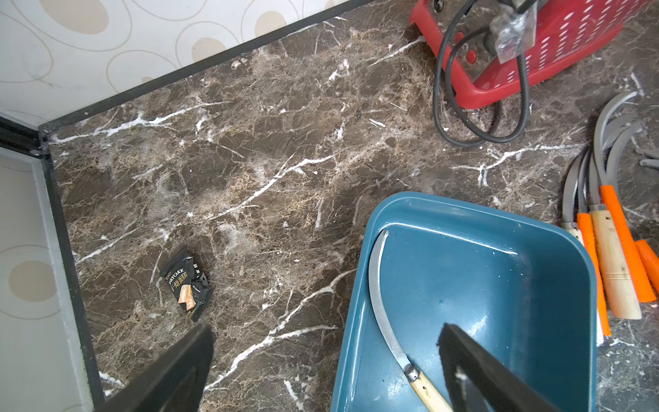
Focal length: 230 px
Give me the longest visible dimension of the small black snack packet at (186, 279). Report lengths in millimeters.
78 millimeters
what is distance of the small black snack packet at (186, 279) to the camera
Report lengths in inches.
11.6 inches
